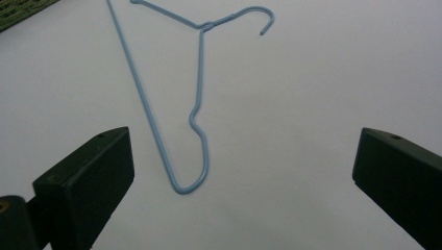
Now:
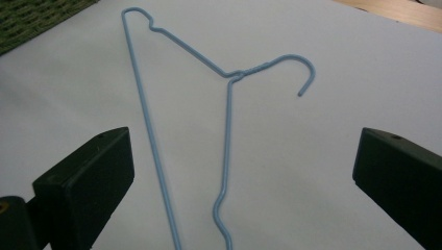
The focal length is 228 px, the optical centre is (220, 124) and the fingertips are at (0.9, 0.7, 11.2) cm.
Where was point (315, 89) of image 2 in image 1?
[275, 28]
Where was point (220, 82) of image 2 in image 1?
[193, 33]
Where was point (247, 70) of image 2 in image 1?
[216, 21]
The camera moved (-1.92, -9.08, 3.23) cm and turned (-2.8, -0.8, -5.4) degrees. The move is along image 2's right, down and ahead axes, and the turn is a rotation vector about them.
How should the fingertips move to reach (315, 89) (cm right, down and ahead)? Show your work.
Same point in image 1: (275, 28)
Lens distortion: small
Corrected for the turn = (275, 28) rotated by (2.8, 0.8, 5.4) degrees = (289, 20)
Shift in y = 20 - 89 = -69 px
Pixels from centre = 20 - 124 = -104 px
Depth = (focal length * move down - pixels from centre * move ahead) / shift = (228 * (-9.08) - (-104) * 3.23) / (-69) = (-2070.24 - (-335.92)) / (-69) = -1734.32 / (-69) = 25.1 cm
Right of the camera: about 10.5 cm
Down from the camera: about -4.0 cm
From the fingertips = (right, down, depth) - fingertips = (10.5, -4.0, 25.1) - (0.9, 0.7, 11.2) = (9.6, -4.7, 13.9) cm
Between the fingers? no
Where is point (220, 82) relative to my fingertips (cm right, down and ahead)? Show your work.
Same point in image 1: (193, 33)
Lens distortion: small
Corrected for the turn = (193, 33) rotated by (2.8, 0.8, 5.4) degrees = (205, 18)
Shift in y = 18 - 82 = -64 px
Pixels from centre = 18 - 124 = -106 px
Depth = (focal length * move down - pixels from centre * move ahead) / shift = (228 * (-9.08) - (-106) * 3.23) / (-64) = (-2070.24 - (-342.38)) / (-64) = -1727.86 / (-64) = 27.0 cm
Right of the camera = (x - centre x) * depth / focal length = (220 - 220) * 27.0 / 228 = 0.0 cm
Down from the camera = (y - centre y) * depth / focal length = (82 - 124) * 27.0 / 228 = -5.0 cm
From the fingertips = (right, down, depth) - fingertips = (0.0, -5.0, 27.0) - (0.9, 0.7, 11.2) = (-0.9, -5.7, 15.8) cm
Between the fingers? no
